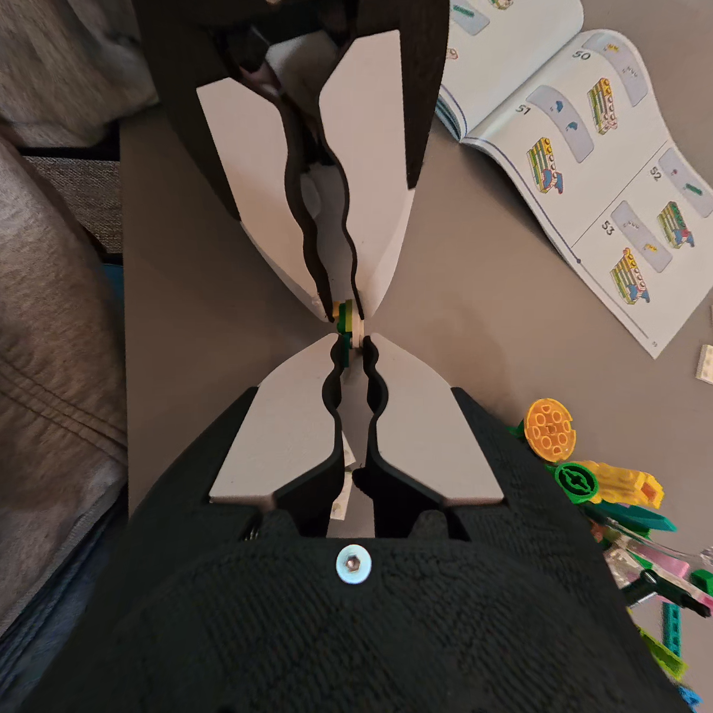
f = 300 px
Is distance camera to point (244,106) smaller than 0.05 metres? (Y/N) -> N
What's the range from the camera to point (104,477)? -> 0.218 metres
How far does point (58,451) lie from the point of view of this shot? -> 0.193 metres
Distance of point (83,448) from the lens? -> 0.202 metres
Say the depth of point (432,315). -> 0.183 metres
